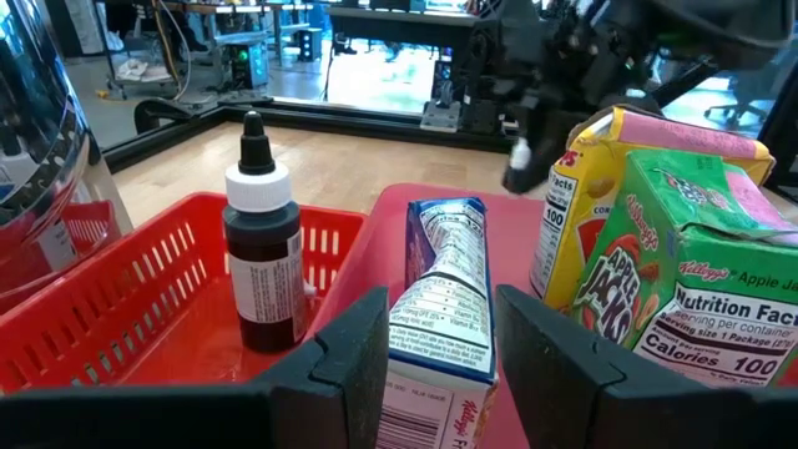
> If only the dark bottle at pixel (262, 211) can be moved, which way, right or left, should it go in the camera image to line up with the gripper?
right
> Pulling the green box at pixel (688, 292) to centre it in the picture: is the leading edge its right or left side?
left
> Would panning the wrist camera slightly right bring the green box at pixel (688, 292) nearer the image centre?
yes
